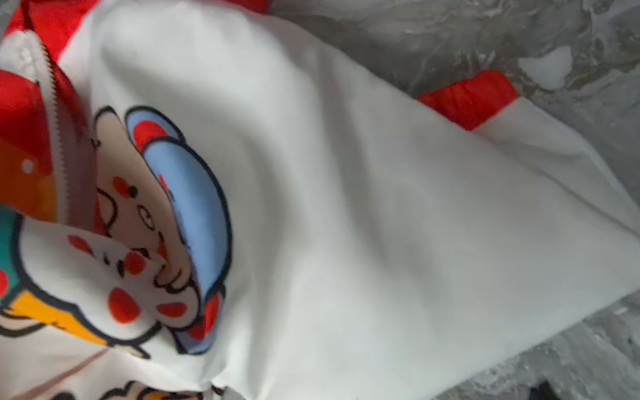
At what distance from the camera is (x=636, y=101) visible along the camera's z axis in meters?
0.188

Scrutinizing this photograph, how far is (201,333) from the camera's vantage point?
0.540ft

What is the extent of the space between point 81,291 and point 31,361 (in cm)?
6.3

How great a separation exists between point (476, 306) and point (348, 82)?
10.5 centimetres

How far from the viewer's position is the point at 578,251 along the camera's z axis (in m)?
0.172

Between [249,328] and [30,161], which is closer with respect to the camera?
[249,328]

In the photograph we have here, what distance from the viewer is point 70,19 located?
0.808 feet

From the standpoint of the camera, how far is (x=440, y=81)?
8.66 inches

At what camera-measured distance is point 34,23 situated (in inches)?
10.08

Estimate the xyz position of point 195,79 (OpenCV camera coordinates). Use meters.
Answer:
(-0.061, -0.055, 0.212)

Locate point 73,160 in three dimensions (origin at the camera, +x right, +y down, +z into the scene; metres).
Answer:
(-0.143, -0.022, 0.254)

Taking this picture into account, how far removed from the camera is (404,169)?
198 mm

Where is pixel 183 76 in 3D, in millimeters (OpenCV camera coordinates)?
(-67, -57, 213)

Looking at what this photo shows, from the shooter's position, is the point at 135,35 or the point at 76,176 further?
the point at 76,176

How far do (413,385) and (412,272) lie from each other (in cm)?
4.2

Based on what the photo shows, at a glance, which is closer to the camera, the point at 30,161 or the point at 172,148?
the point at 172,148

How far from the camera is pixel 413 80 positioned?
0.738 ft

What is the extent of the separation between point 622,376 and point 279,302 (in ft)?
0.449

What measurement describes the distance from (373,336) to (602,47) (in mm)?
152

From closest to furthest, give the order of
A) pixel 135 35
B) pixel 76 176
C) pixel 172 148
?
pixel 172 148
pixel 135 35
pixel 76 176

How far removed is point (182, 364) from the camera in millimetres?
161

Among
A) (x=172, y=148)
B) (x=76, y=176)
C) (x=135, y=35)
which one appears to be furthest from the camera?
(x=76, y=176)

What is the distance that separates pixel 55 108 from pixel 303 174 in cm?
15.9
